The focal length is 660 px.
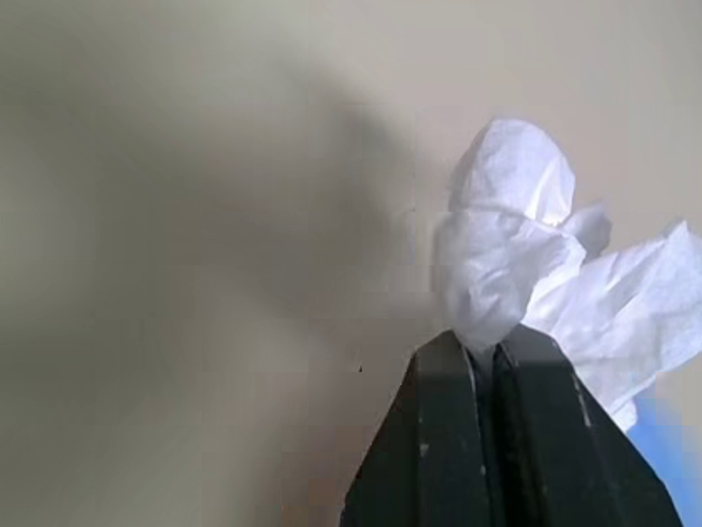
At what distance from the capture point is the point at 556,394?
2.70 inches

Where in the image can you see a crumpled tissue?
(564, 282)

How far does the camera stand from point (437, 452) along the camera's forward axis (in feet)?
0.211

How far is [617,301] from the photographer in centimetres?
10.7

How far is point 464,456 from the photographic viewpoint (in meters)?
0.064

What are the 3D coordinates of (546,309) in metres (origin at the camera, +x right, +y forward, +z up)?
(0.030, 0.099, -0.007)

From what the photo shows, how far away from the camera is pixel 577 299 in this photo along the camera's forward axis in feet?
0.340

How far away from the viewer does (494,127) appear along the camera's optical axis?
0.106m

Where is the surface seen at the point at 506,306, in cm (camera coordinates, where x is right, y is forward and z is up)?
(2.0, 8.1, -0.5)

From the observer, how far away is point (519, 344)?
7.8 centimetres

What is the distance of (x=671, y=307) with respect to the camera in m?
0.110

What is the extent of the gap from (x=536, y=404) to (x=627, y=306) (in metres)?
0.048
